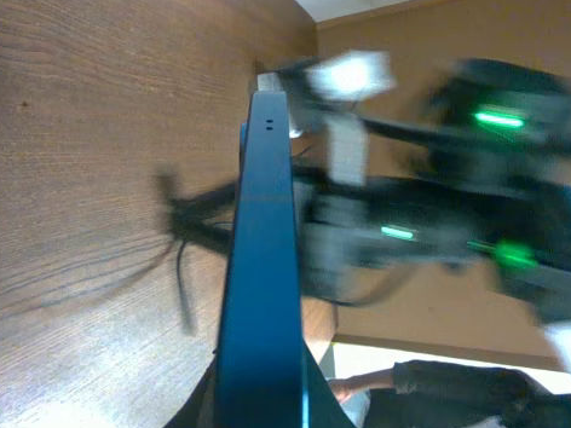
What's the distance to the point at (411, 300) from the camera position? 988 mm
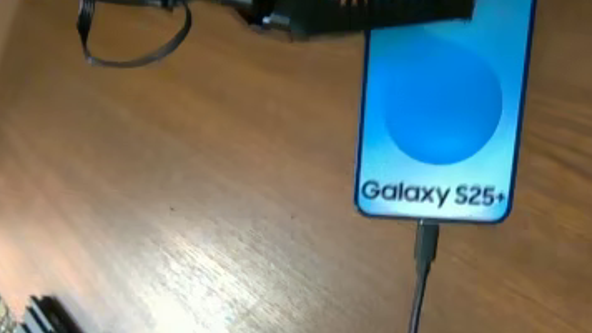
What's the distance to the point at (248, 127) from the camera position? 443 mm
